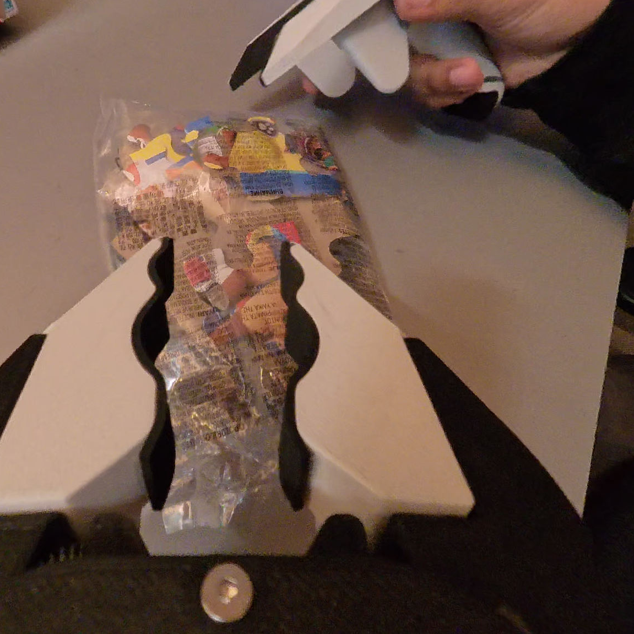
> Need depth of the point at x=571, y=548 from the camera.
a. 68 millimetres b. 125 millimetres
a
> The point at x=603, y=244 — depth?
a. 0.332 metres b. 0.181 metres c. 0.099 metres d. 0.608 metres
a
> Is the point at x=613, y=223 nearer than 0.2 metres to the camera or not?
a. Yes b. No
b
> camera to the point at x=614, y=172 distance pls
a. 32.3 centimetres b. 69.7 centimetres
a
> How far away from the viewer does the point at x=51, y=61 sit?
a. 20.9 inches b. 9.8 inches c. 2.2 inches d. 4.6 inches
b
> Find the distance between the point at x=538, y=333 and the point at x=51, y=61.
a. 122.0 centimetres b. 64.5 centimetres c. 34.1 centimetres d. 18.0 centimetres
c
